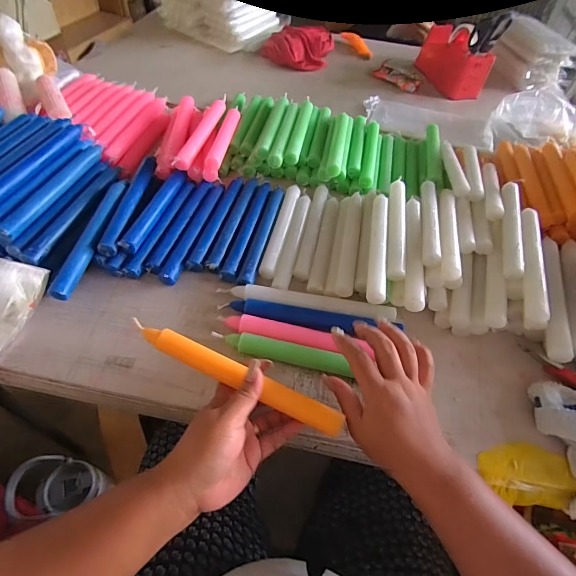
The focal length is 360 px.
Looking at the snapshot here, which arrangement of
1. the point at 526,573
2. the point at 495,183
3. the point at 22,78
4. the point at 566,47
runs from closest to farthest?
1. the point at 526,573
2. the point at 495,183
3. the point at 22,78
4. the point at 566,47

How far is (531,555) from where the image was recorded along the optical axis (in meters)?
0.27

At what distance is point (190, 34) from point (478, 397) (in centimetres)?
112.1

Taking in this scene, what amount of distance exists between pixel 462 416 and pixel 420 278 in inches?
6.29

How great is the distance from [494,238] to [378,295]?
0.20 m

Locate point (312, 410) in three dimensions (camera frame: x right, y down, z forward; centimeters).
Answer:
(2.3, 11.4, 33.6)

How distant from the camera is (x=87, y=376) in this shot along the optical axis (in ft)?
1.28

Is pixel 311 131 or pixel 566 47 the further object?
pixel 566 47

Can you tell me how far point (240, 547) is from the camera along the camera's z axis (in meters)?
0.44

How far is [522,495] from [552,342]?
0.16 meters

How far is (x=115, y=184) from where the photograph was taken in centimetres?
51.9

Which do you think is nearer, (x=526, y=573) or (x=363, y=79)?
(x=526, y=573)

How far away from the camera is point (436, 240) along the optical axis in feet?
1.54

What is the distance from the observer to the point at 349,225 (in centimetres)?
52.4

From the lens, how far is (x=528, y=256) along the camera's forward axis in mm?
447

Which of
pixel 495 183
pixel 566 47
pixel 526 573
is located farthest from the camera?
pixel 566 47

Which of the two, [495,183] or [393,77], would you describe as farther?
[393,77]

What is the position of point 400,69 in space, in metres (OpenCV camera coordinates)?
(0.279, -0.544, 0.901)

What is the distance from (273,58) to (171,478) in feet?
3.23

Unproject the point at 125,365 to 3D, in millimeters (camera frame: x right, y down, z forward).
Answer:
(-178, 85, 397)

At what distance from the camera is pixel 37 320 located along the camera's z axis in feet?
1.36

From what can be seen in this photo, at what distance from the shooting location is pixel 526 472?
14.20 inches

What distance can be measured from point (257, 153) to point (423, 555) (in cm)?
59.1
